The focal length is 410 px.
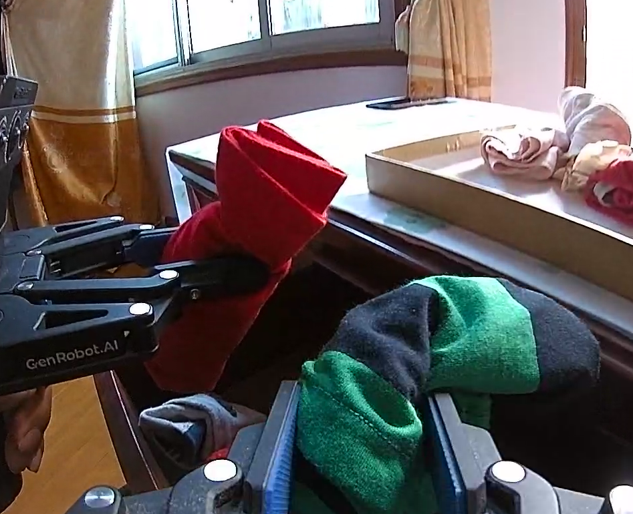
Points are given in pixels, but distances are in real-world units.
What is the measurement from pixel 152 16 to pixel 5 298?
2.28 meters

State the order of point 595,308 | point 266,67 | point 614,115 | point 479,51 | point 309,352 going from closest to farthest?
point 595,308
point 614,115
point 309,352
point 479,51
point 266,67

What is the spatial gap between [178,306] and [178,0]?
2.09 meters

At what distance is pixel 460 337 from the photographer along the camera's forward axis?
0.361ft

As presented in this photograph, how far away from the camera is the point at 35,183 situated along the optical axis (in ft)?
5.59

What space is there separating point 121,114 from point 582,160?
2.08 metres

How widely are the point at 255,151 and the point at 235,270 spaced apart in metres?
0.05

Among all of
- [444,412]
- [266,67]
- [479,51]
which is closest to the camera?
[444,412]

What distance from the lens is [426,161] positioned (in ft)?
1.15

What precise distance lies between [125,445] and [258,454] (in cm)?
21.7

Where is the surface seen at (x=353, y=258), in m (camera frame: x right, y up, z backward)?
(0.024, -0.001, -0.261)

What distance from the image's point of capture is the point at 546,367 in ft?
0.34

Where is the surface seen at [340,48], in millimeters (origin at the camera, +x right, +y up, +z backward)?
(68, 734, -1321)

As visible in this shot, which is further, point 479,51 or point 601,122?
point 479,51

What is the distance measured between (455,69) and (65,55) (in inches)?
66.66

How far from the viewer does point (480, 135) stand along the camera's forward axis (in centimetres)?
38.1

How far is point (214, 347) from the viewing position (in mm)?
197

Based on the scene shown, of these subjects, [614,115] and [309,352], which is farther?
[309,352]

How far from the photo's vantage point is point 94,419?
3.722 ft

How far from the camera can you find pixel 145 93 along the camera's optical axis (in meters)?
1.95

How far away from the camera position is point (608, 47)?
2.953ft

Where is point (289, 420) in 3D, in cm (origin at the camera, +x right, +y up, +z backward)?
(-0.7, -4.0, -9.6)

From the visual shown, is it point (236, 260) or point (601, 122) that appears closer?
point (236, 260)
